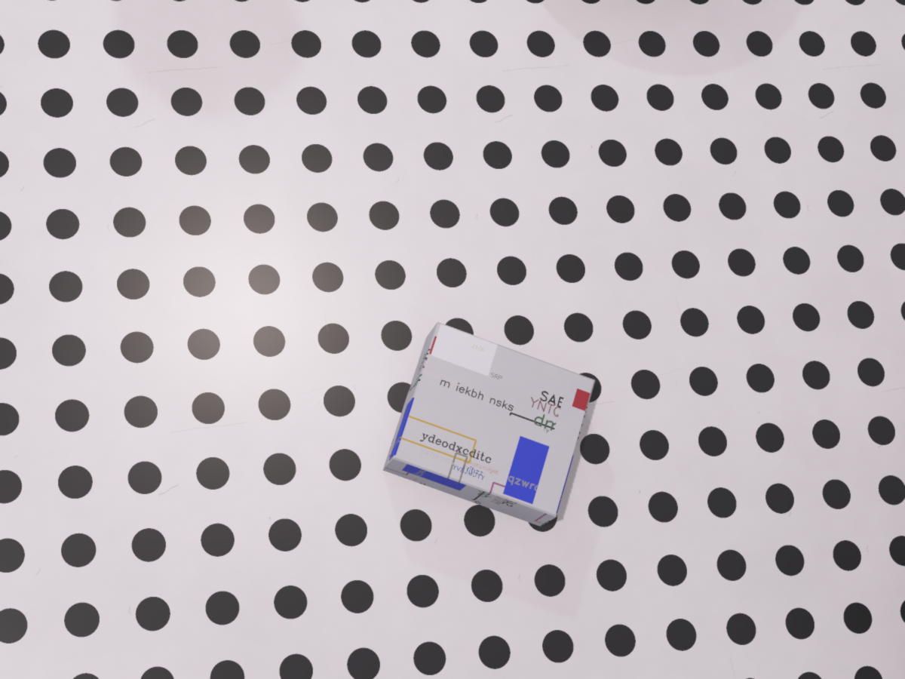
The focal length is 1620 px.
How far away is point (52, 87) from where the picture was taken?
803mm

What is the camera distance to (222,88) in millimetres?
823

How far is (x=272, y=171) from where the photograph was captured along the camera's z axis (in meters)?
0.817

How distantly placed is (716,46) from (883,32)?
0.342 feet

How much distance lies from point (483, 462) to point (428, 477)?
1.08 inches

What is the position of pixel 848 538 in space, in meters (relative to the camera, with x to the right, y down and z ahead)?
(0.204, 0.102, 0.831)

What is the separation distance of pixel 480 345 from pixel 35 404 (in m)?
0.213

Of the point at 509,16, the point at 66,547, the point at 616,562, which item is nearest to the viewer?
the point at 66,547

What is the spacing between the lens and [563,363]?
0.823 metres

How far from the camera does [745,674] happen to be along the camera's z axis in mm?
799

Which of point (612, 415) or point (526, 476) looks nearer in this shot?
point (526, 476)

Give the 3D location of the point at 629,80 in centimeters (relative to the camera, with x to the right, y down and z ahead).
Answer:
(9.6, -14.0, 87.7)

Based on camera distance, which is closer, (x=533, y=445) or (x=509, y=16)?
(x=533, y=445)

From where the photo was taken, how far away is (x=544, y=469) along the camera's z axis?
0.775 m

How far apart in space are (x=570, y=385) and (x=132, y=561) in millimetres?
224

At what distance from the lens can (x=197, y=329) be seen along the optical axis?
0.786 m

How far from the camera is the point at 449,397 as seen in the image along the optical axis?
0.774 meters
